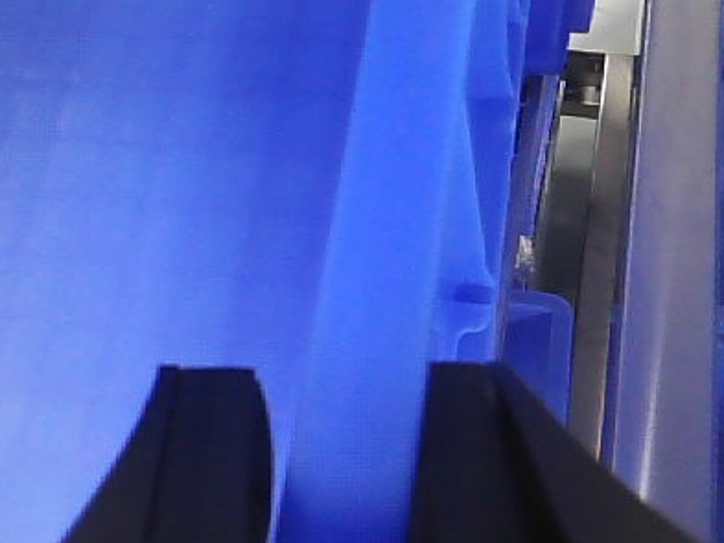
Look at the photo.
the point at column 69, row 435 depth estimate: 28.0 centimetres.
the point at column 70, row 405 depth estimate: 28.1 centimetres.
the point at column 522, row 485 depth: 9.2 centimetres.
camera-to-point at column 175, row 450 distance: 9.2 centimetres.
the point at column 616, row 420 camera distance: 34.2 centimetres.
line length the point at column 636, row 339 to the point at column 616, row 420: 3.3 centimetres.
